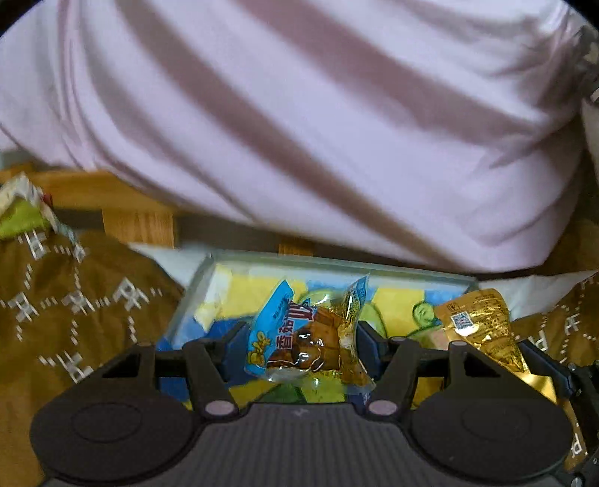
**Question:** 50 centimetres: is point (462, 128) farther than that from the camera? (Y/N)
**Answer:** N

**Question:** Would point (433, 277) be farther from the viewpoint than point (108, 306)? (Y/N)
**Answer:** Y

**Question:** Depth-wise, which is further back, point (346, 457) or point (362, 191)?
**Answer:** Point (362, 191)

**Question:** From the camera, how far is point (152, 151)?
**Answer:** 27.6 centimetres

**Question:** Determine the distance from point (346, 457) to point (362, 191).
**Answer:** 26.5 centimetres

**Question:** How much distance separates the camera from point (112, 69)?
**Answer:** 22.6 centimetres

